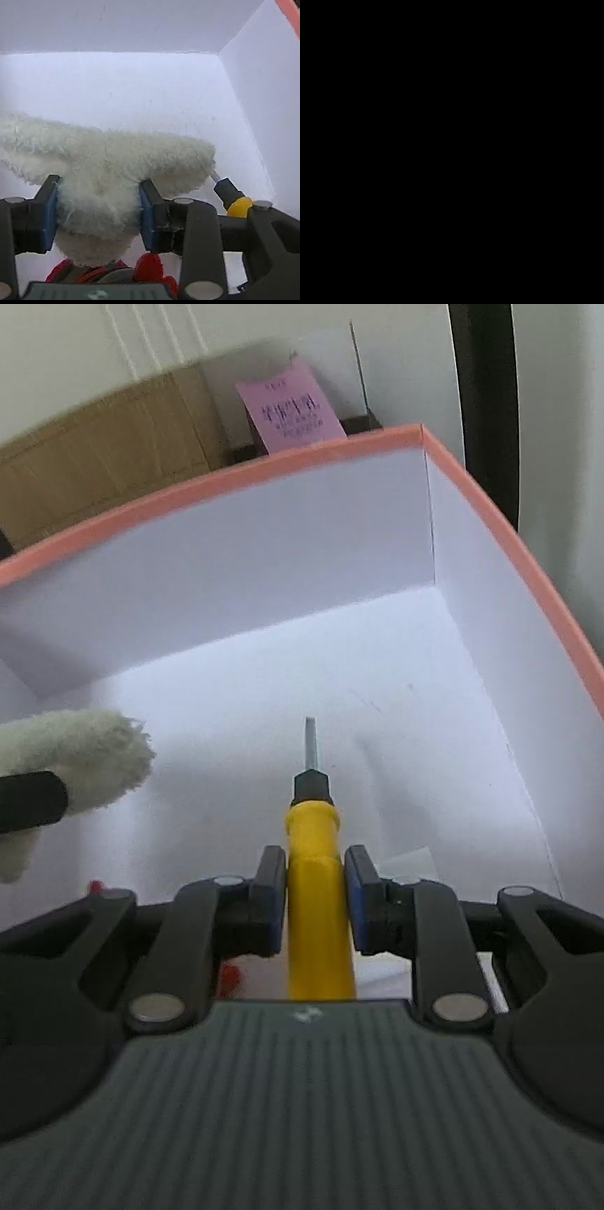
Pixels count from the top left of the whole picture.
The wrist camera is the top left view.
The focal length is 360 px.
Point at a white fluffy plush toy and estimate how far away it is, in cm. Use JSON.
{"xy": [100, 154], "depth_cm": 14.1}
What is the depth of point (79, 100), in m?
0.291
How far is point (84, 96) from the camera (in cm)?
29.4
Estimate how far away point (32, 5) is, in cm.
24.1
